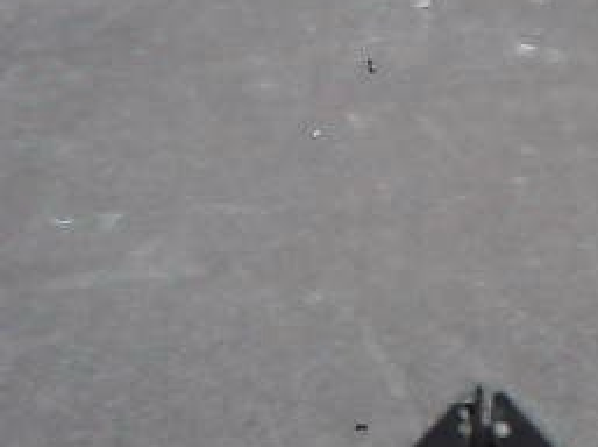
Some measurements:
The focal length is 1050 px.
I'd like to know the distance between point (568, 140) and point (101, 264). Answer in cm. Answer in a sentence.
The straight-line distance between point (568, 140) and point (101, 264) is 18.9cm.

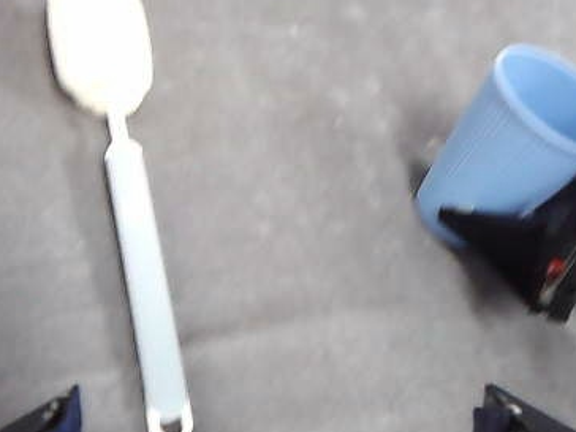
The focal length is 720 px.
I'd like to know the distance between point (193, 135) and point (46, 189). Answer in cm. Answer in a sentence.
The straight-line distance between point (193, 135) and point (46, 189) is 10.0cm.

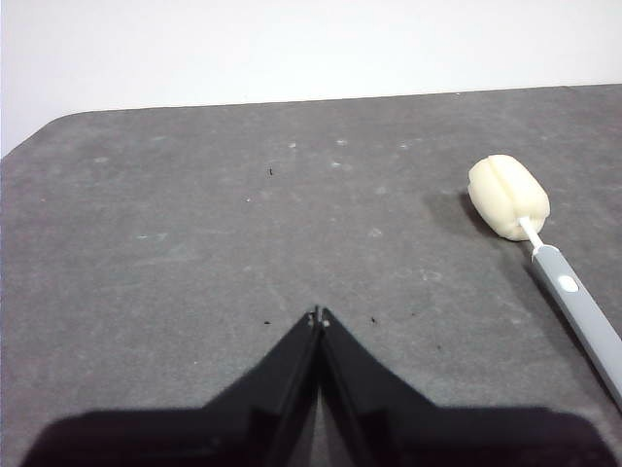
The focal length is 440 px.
I'd like to know the distance between point (436, 256) and point (328, 102). Answer in cm. Answer in a sentence.
The straight-line distance between point (436, 256) and point (328, 102) is 43.4cm.

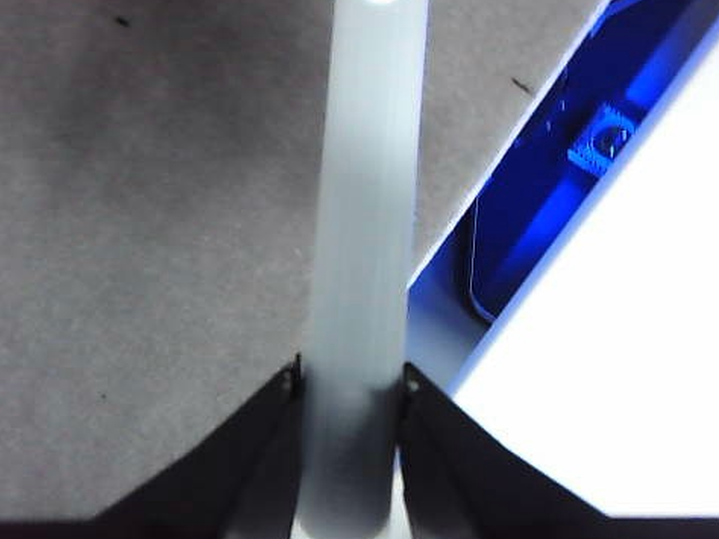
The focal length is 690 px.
I'd like to know the distance between point (363, 99) and point (672, 233). Answer in cm. Answer in a sentence.
The straight-line distance between point (363, 99) and point (672, 233) is 19.2cm.

